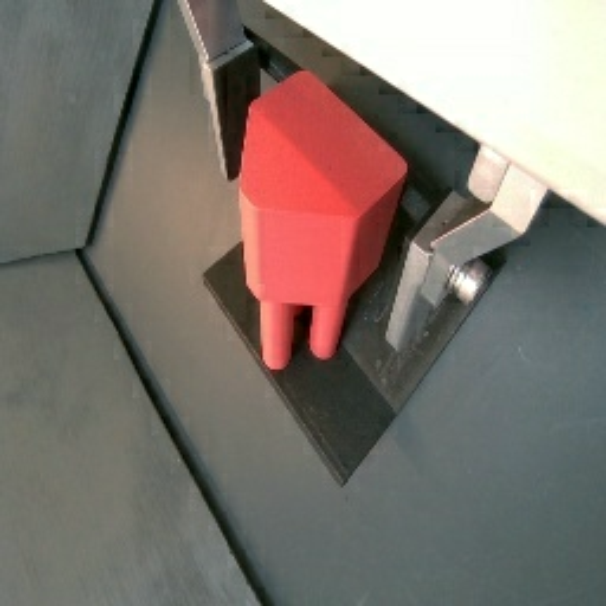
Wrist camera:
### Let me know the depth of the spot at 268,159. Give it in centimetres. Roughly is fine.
12 cm

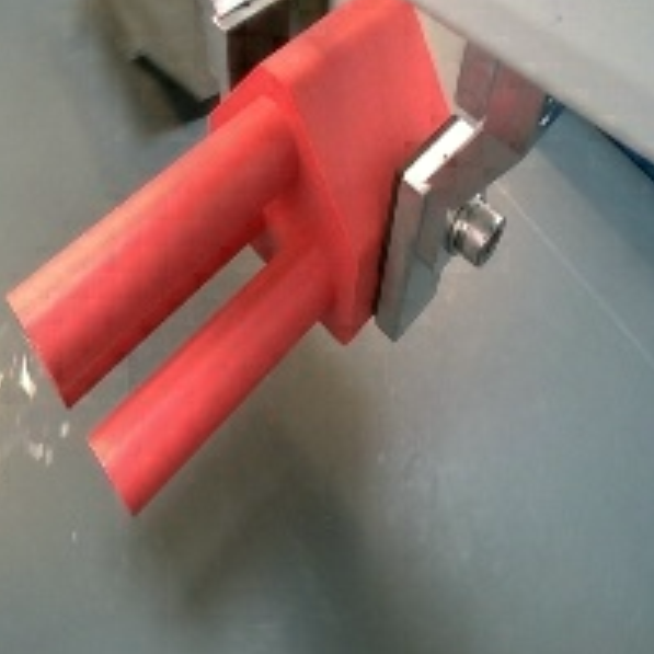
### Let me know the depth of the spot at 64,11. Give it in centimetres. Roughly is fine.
30 cm

